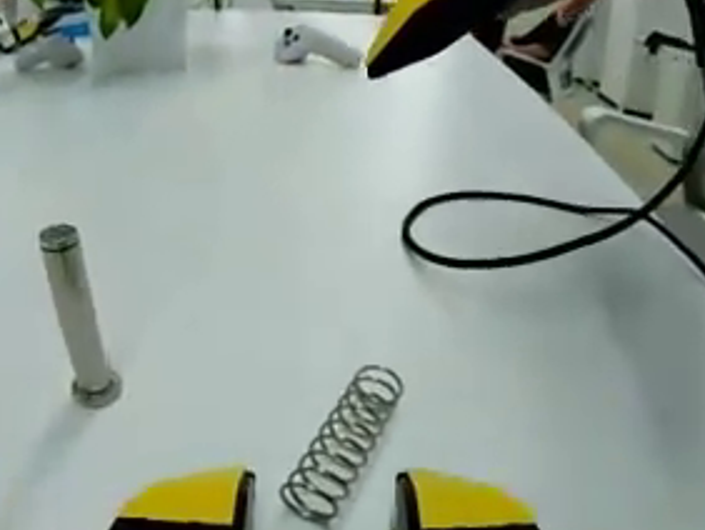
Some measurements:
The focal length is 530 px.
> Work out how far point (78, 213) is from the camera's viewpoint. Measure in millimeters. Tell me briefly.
263 mm or so.
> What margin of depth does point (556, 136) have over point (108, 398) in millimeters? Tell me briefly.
303 mm farther.
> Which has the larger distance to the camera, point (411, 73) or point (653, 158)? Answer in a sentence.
Point (653, 158) is farther.
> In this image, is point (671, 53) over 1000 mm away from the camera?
Yes.
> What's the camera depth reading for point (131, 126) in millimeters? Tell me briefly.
Somewhere near 412 mm.
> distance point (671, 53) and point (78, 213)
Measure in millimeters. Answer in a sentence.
They're about 3930 mm apart.
